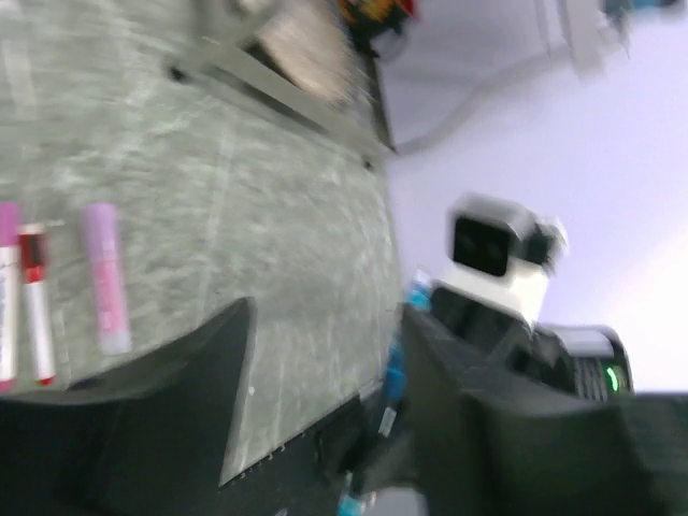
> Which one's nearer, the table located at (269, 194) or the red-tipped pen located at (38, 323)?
The red-tipped pen, it seems.
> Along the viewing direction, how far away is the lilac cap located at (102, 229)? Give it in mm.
Its depth is about 320 millimetres.
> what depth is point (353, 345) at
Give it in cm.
About 62.7 centimetres.
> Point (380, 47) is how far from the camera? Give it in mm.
Estimated at 701 millimetres.
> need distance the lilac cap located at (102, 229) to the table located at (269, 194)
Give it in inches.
8.9 inches or so.
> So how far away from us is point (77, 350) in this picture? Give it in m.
That's 0.310 metres.
